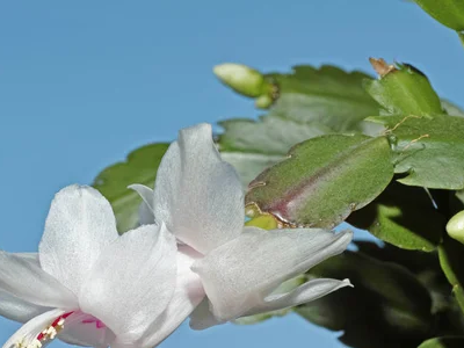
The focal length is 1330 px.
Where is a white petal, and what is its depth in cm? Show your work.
Pixel: (261, 265)
Edges: (205, 290), (349, 231)
Span in the image = √((349 - 205)² + (290 - 231)²) = 156 px
Actual span ≈ 2.9 cm
Distance from the camera = focal length · actual span / span in the image = 1330 · 2.9 / 156 = 24.7 cm
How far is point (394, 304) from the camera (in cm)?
33.2
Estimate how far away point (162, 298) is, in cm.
24.6
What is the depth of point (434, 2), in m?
0.30
